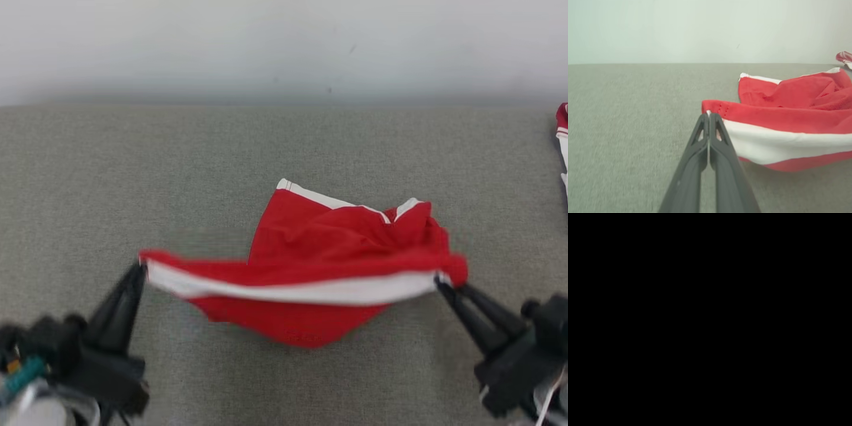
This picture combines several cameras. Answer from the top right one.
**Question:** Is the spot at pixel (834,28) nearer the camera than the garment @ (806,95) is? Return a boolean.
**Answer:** False

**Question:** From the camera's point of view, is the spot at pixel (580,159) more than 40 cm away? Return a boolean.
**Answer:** False

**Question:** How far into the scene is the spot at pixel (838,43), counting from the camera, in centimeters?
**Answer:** ~72.7 cm

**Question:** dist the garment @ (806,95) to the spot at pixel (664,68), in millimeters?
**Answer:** ~283 mm

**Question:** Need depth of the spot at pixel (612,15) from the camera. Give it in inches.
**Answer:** ~19.7 in

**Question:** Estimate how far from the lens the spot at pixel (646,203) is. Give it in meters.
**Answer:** ~0.156 m

